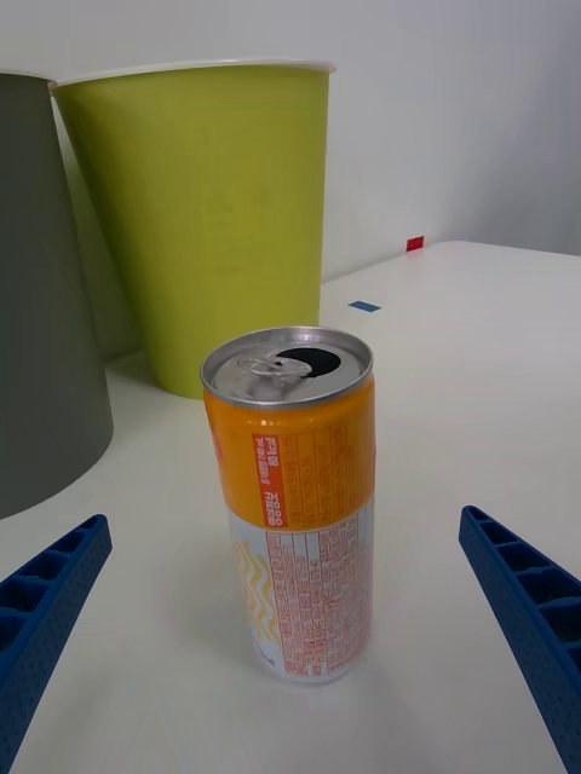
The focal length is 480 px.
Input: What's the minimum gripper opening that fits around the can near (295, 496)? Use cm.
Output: 4.6 cm
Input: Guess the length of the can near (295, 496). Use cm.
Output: 13.4 cm
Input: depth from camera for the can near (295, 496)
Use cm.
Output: 13.7 cm
